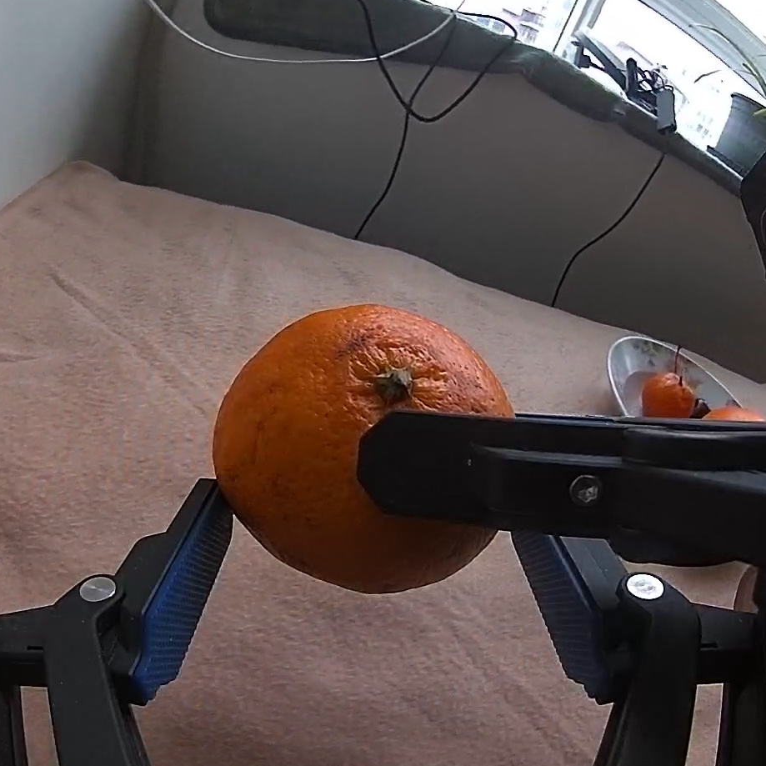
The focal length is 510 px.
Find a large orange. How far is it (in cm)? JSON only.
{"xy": [296, 413], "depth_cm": 9.7}
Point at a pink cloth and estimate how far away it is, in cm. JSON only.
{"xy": [22, 421], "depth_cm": 17.5}
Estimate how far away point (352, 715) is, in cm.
13.8
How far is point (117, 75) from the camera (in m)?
0.367
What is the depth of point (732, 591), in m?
0.227
